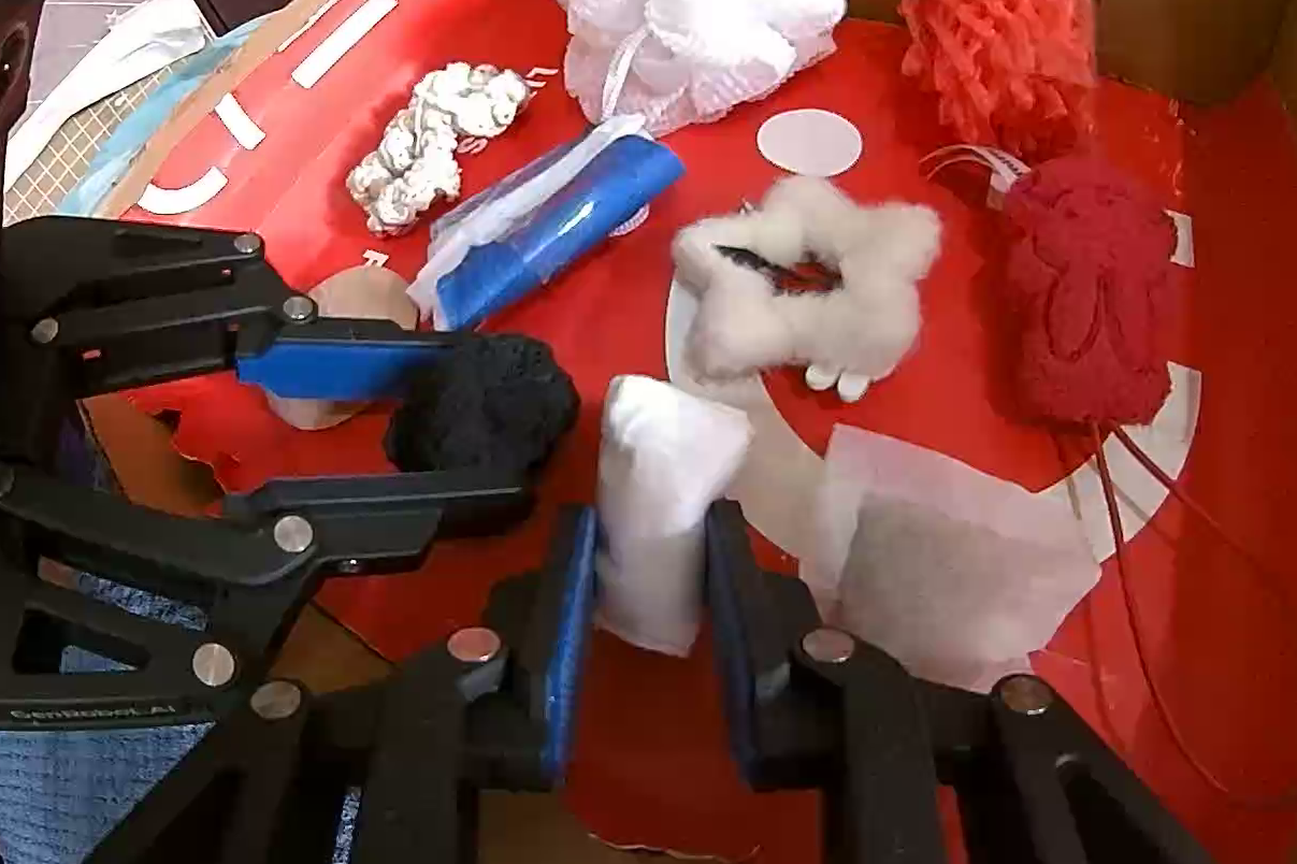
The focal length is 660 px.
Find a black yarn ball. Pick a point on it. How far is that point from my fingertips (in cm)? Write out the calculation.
Where the fingertips would meet: at (650, 536), depth ≈ 12.9 cm
Black yarn ball: at (491, 402), depth ≈ 12.4 cm
Forward = object depth - fingertip depth = 12.4 - 12.9 = -0.5 cm
Right of the fingertips ≈ -3.1 cm
Down from the fingertips ≈ -2.7 cm
Distance = √(forward² + right² + down²) = √((-0.5)² + (-3.1)² + (-2.7)²) = 4.1 cm
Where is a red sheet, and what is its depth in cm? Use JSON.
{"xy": [652, 756], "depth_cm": 10.4}
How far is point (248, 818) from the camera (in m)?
0.045
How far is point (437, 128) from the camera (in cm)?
20.0
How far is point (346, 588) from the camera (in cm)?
13.0
